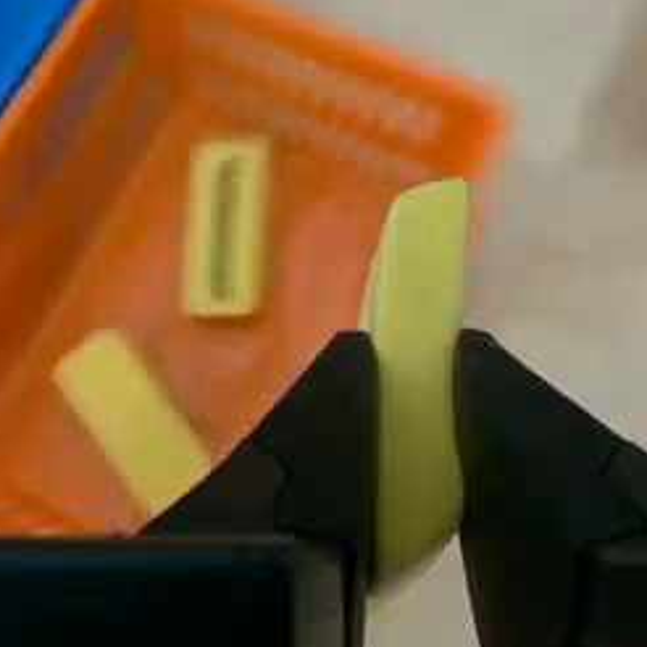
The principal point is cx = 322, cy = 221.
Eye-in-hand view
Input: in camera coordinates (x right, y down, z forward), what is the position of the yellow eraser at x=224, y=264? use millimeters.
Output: [-28, 12, 244]
